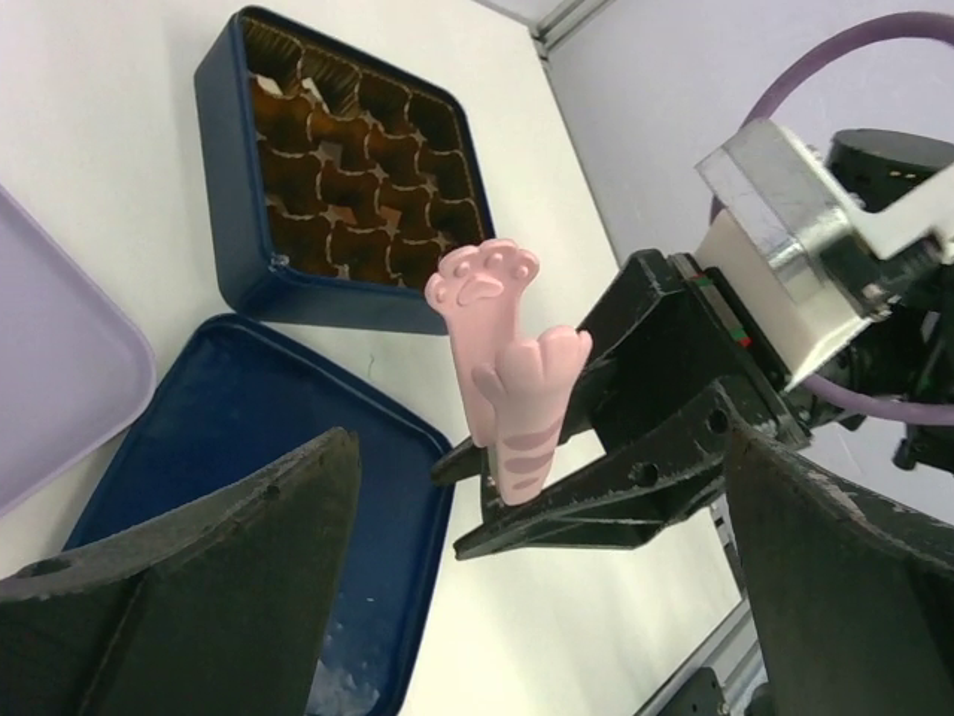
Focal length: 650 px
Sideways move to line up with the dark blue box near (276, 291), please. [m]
0.146 to the left
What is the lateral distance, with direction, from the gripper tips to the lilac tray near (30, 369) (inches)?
9.1 to the left
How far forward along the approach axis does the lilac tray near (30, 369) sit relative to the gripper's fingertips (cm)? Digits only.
10.0
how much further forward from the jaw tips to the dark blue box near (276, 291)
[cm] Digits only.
17.3
